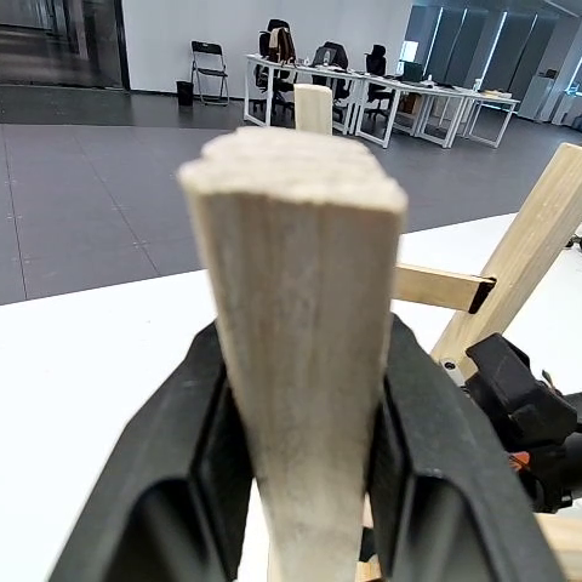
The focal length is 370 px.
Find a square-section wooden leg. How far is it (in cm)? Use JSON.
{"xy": [298, 304], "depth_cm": 5.2}
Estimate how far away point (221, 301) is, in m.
0.052
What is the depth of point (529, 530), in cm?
4.6
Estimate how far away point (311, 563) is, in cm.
9.1
